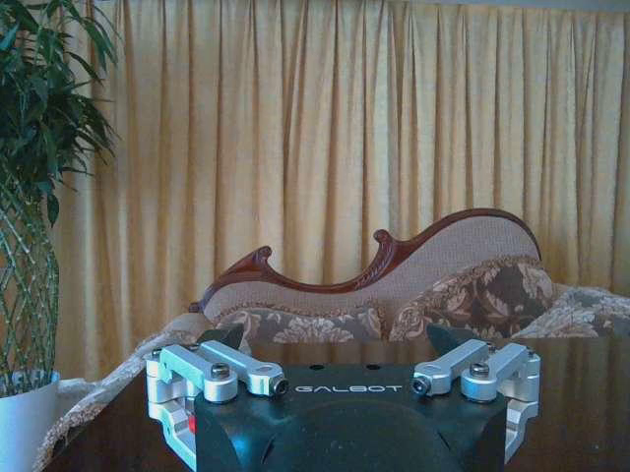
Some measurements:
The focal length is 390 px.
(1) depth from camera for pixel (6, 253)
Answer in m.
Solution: 1.52
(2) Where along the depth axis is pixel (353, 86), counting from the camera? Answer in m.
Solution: 2.33
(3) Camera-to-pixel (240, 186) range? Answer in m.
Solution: 2.32
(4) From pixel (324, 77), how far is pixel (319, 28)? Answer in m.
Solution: 0.30
